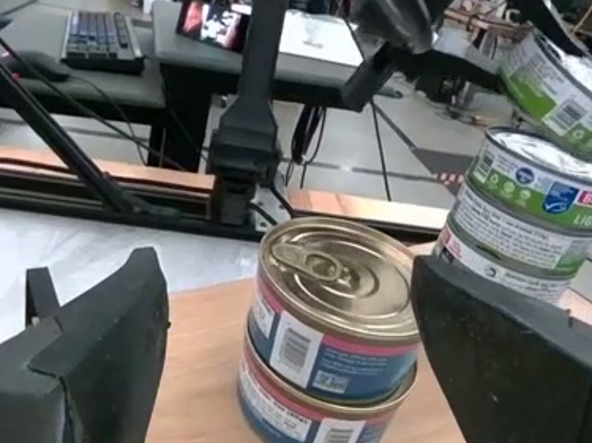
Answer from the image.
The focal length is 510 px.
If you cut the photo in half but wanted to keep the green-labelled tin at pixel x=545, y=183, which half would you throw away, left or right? left
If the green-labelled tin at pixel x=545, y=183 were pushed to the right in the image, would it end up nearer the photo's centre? no
